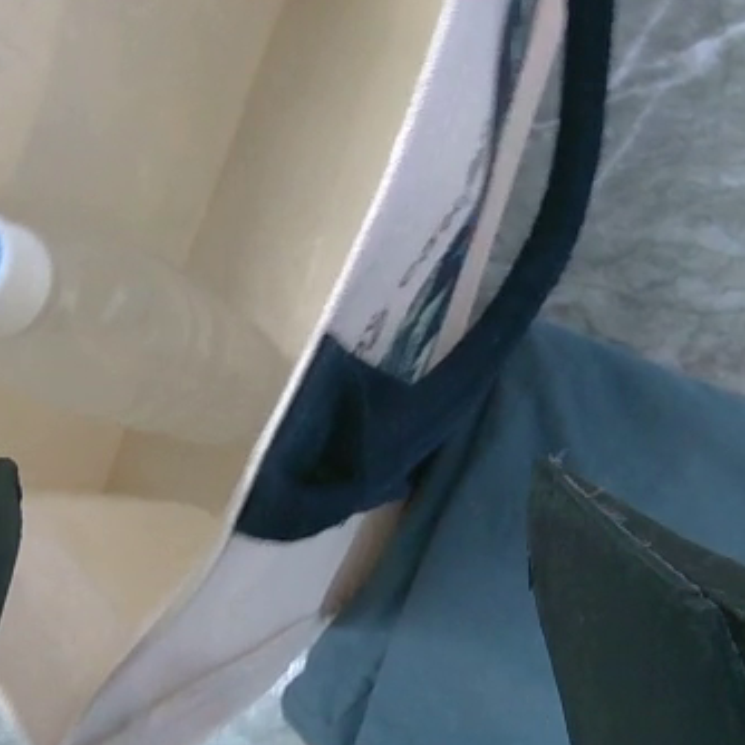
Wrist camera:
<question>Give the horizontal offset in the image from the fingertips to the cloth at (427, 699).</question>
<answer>For the cloth at (427, 699): 2.2 inches right.</answer>
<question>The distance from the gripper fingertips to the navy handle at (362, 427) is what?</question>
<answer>It measures 0.9 inches.</answer>
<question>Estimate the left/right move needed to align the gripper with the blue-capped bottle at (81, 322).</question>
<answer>Looks like 2.3 inches left.</answer>
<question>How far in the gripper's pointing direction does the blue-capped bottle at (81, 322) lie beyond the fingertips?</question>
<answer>The blue-capped bottle at (81, 322): 3.6 inches.</answer>
